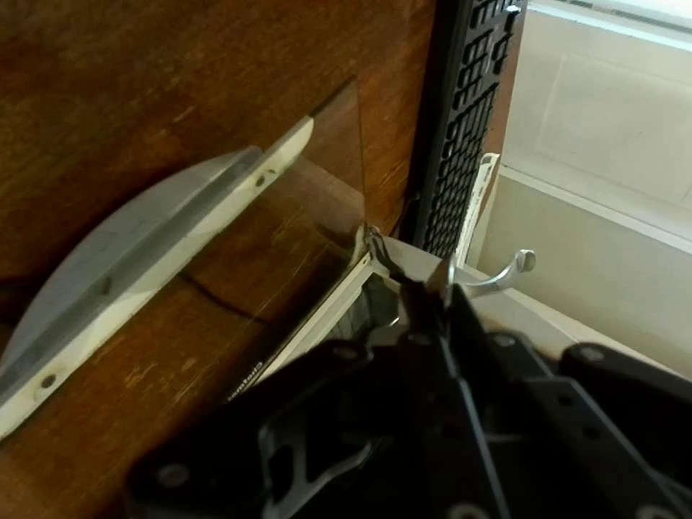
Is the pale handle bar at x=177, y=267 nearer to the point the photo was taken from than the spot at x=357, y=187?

yes

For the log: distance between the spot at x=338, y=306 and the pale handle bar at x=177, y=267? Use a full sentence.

The spot at x=338, y=306 and the pale handle bar at x=177, y=267 are 18.2 cm apart.

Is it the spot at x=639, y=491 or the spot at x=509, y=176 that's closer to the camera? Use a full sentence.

The spot at x=639, y=491 and the spot at x=509, y=176 differ in depth, and the closer of them is the spot at x=639, y=491.

